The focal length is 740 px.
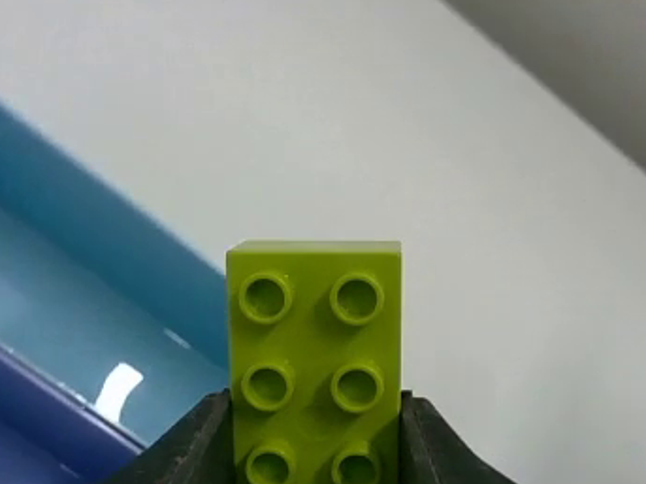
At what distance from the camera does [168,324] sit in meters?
0.333

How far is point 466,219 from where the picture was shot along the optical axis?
0.449 metres

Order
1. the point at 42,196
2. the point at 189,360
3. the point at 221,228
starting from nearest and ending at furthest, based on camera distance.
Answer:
the point at 42,196, the point at 189,360, the point at 221,228

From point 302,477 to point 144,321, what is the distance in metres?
0.215

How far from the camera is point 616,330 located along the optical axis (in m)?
0.461

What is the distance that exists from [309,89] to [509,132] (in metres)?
0.146

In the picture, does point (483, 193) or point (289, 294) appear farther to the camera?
point (483, 193)

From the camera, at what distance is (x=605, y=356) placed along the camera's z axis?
44.7 cm

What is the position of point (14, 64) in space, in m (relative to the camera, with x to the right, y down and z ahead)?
(-0.148, -0.084, 0.370)

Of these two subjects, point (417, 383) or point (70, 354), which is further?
point (417, 383)

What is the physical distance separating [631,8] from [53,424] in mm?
472

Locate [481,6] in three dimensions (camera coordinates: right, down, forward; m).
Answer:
(0.120, -0.177, 0.574)

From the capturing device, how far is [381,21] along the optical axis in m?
0.496

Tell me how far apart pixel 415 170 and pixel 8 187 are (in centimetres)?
23.1

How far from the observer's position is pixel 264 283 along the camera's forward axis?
12.9 centimetres

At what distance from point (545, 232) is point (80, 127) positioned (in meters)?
0.285

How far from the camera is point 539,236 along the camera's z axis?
470mm

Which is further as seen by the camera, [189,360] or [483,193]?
[483,193]

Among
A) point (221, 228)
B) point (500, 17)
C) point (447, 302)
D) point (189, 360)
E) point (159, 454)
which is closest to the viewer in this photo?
point (159, 454)

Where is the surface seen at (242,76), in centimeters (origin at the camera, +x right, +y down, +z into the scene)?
(-4.5, -9.2, 42.6)

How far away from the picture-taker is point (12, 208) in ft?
1.069

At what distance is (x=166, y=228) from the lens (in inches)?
11.10

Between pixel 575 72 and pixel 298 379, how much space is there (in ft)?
1.677
